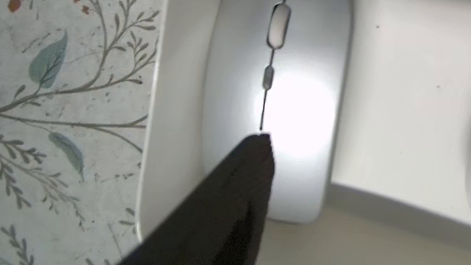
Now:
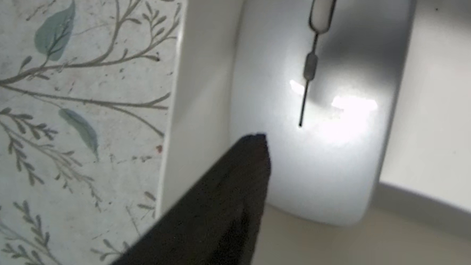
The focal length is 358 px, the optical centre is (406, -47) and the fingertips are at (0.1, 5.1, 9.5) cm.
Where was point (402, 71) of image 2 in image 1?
[345, 81]
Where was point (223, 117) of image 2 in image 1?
[195, 132]
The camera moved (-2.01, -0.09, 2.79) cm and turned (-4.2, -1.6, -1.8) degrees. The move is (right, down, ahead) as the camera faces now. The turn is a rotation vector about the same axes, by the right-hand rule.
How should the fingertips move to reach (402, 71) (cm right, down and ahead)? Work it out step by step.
Match in image 1: (345, 81)
Lens distortion: small
Without the rotation = (345, 81) rotated by (4.2, 1.6, 1.8) degrees = (353, 50)
Parallax in x = 353 - 402 = -49 px
Pixels from centre = 353 - 406 = -53 px
Depth = (focal length × move right - pixels from centre × move ahead) / parallax = (358 × (-2.01) - (-53) × 2.79) / (-49) = (-719.58 - (-147.87)) / (-49) = -571.71 / (-49) = 11.7 cm
Right of the camera ≈ -0.1 cm
Down from the camera ≈ 3.6 cm
Offset = (right, down, depth) - fingertips = (-0.1, 3.6, 11.7) - (0.1, 5.1, 9.5) = (-0.2, -1.5, 2.2) cm
Is that point where the fingertips would close? no
